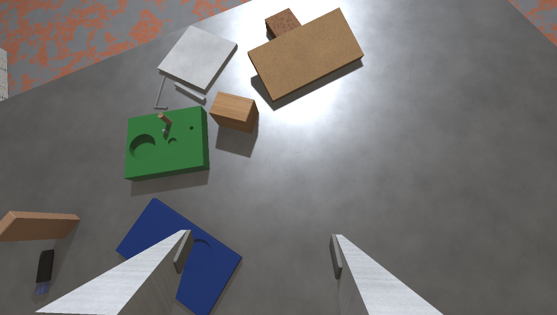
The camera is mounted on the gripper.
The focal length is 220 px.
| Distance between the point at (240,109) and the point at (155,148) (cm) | 14.1 |
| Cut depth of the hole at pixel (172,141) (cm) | 0.4 |
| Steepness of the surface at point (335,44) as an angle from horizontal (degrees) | 17 |
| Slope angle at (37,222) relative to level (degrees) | 90 |
